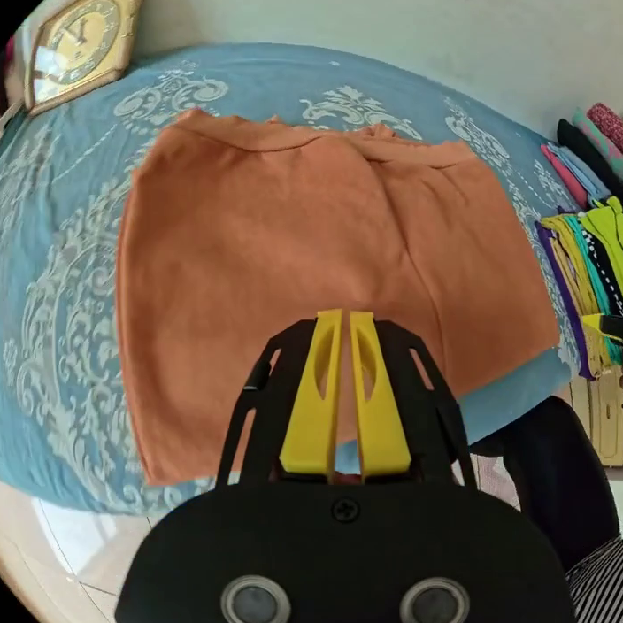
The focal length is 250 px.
Depth-wise, the spot at pixel (231, 365) exceeds the spot at pixel (404, 402) by 5.2 inches.
The real-world distance between the spot at pixel (542, 464) and the spot at pixel (231, 365) is approximately 19.0 inches.
The z-distance from the camera to the spot at pixel (542, 464) is 9.4 inches.
The spot at pixel (360, 120) sits 15.4 inches from the camera.
The spot at pixel (493, 442) sits 14.6 inches from the camera.
The straight-line distance between the spot at pixel (193, 387) and the spot at pixel (360, 120) is 20.0 inches.
